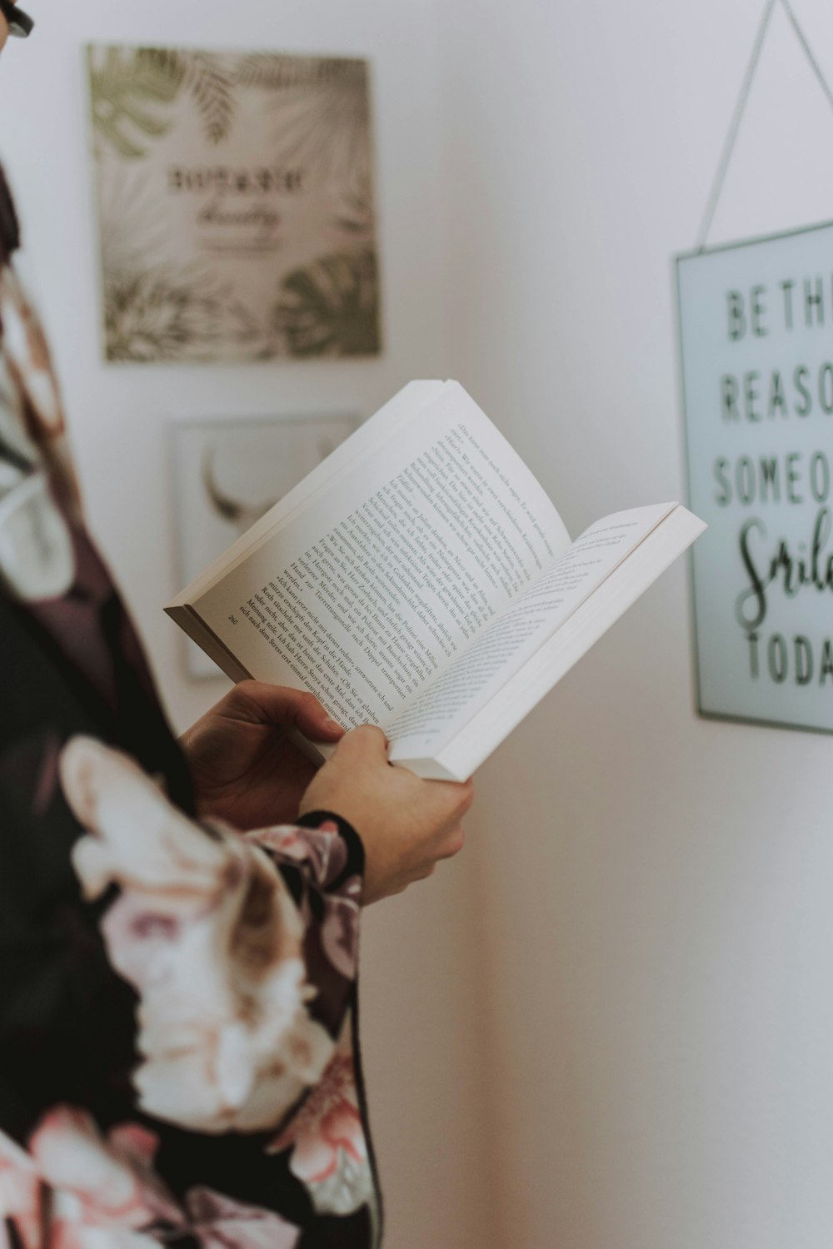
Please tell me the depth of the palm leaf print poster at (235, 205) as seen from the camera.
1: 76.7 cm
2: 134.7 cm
2
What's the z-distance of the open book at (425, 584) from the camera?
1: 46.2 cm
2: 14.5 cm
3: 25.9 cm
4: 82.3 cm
4
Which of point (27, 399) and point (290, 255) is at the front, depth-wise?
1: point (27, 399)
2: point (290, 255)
1
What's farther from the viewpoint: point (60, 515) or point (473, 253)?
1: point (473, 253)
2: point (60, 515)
1
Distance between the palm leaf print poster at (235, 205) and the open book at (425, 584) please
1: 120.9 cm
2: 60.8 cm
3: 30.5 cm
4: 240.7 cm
2
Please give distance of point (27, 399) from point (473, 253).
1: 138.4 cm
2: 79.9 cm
2
